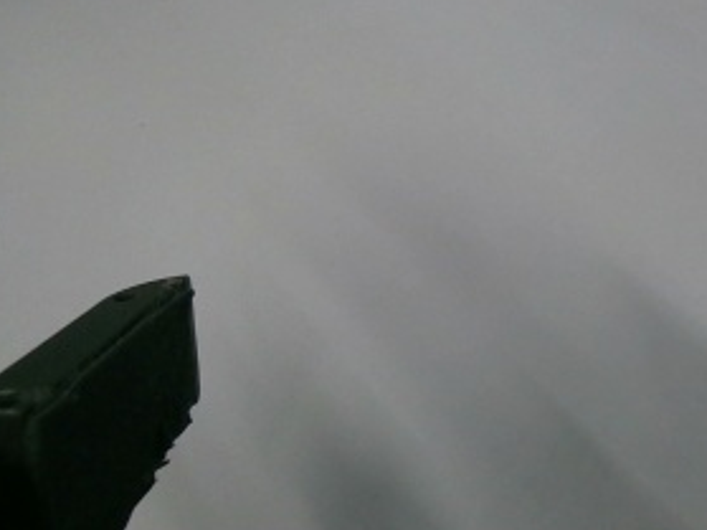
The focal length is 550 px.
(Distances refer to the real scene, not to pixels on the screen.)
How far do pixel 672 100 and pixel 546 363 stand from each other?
105 mm

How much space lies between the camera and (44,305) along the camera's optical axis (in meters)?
0.155

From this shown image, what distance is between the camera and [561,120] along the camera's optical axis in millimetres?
169

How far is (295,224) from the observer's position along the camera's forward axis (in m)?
0.159

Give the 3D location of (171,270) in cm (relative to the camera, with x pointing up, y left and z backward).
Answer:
(-0.1, 5.0, -15.6)

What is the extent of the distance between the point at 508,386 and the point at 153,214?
0.112 m

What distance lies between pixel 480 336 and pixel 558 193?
5.1cm

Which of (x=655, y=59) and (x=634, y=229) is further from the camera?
(x=655, y=59)

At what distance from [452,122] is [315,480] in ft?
0.373

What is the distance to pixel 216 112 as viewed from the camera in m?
0.188

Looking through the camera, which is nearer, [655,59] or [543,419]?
[543,419]

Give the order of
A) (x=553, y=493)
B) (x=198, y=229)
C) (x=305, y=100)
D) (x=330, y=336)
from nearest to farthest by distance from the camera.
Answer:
(x=553, y=493) < (x=330, y=336) < (x=198, y=229) < (x=305, y=100)

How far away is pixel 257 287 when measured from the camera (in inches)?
5.90

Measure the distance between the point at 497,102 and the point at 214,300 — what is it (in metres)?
0.109

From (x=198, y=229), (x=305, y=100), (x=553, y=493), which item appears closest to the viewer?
(x=553, y=493)

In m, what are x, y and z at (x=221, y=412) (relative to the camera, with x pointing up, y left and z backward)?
(-0.034, 0.030, -0.133)

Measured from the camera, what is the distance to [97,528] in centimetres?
6.8

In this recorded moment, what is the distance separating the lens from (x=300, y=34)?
0.207m

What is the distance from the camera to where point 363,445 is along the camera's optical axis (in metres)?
0.124

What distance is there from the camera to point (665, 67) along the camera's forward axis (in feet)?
0.583

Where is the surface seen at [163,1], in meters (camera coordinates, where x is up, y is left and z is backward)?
(0.107, 0.077, -0.229)

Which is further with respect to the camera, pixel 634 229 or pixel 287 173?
pixel 287 173

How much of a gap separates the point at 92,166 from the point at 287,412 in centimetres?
10.7
